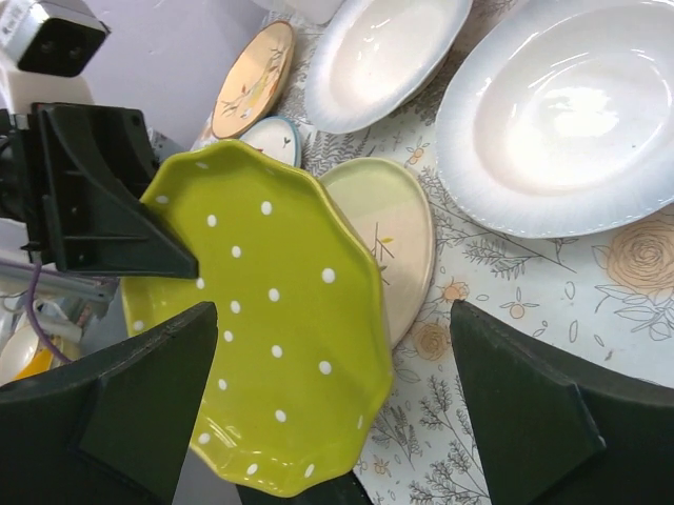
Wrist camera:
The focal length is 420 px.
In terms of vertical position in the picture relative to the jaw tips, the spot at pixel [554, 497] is further down.
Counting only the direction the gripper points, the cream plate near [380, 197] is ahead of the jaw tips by 19.8 centimeters.
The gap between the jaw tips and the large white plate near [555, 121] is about 22.1 centimeters.
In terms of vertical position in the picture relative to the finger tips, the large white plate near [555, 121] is further up.
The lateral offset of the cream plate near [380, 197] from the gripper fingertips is 3.9 centimeters right.
